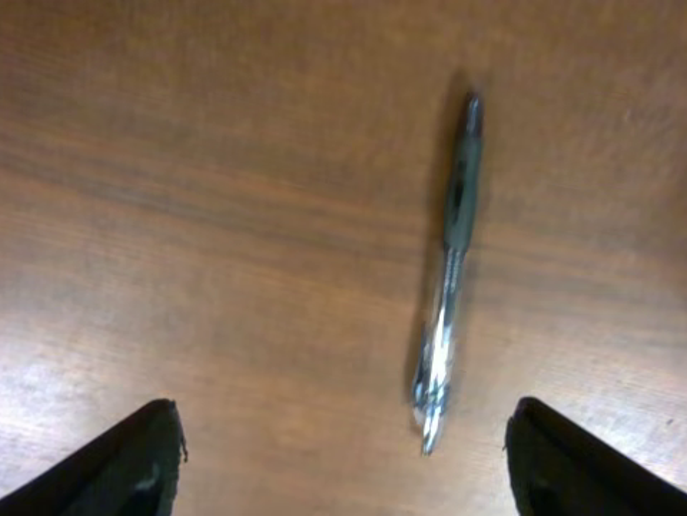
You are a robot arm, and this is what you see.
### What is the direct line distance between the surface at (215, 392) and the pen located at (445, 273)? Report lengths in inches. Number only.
4.2

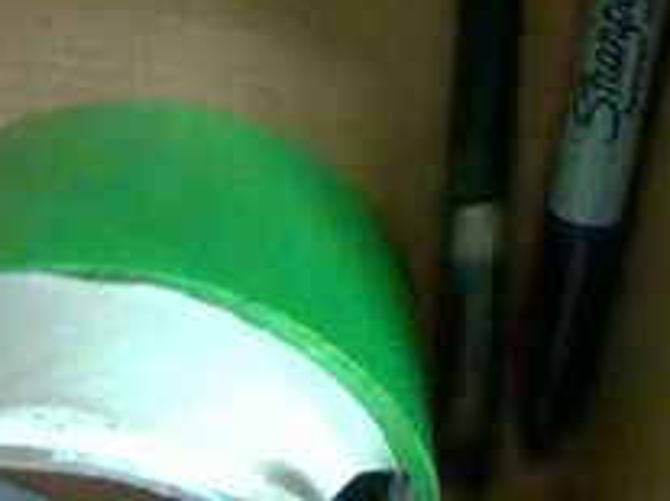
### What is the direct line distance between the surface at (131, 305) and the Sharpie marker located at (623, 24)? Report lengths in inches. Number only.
3.3

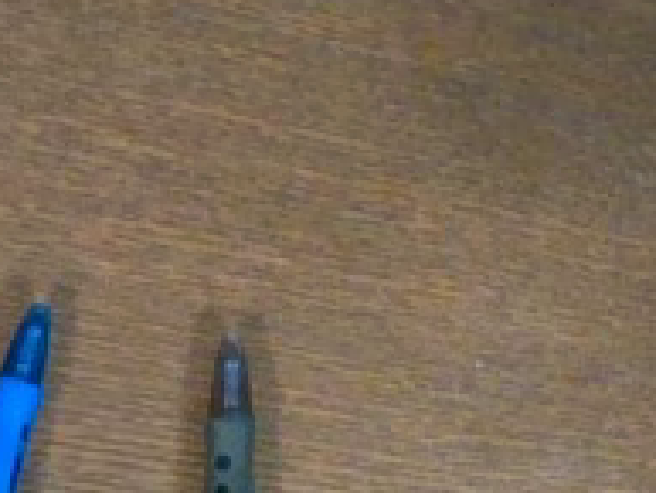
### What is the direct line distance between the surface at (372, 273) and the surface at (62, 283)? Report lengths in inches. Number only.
2.7

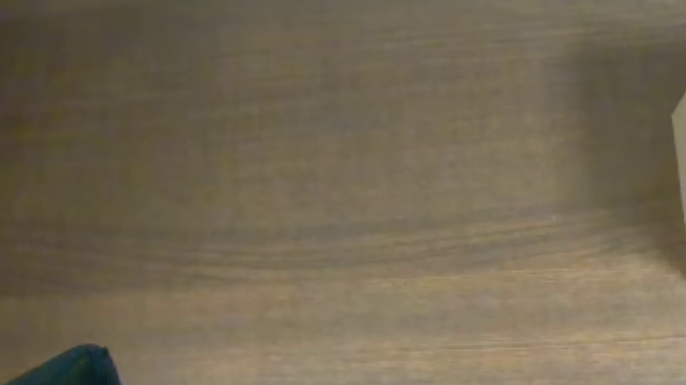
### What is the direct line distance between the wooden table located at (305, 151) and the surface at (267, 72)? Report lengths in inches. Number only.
3.3

